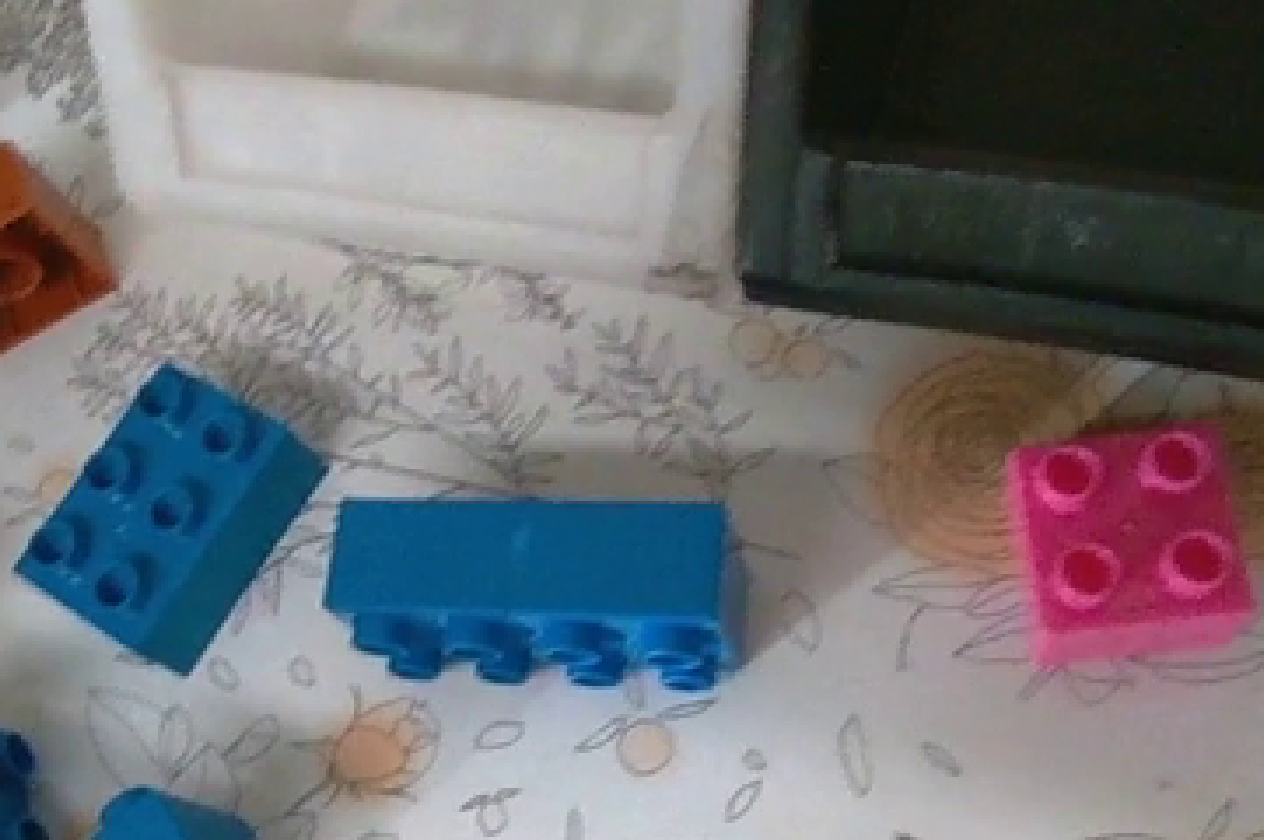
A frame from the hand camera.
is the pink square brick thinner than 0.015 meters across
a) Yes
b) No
b
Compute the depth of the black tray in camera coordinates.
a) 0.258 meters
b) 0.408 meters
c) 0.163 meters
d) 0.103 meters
a
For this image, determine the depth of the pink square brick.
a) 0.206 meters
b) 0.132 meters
a
